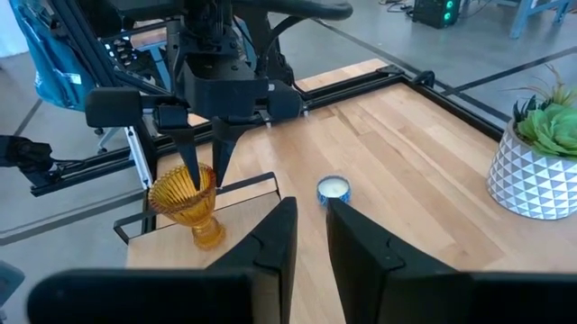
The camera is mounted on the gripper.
viewer distance to the spot at (564, 157) ... 384 mm.
distance camera to the spot at (532, 20) ... 3156 mm.
farther object (the spot at (546, 232) | the spot at (51, 283)) ... The spot at (546, 232).
camera-to-spot at (508, 76) distance ... 2385 mm.
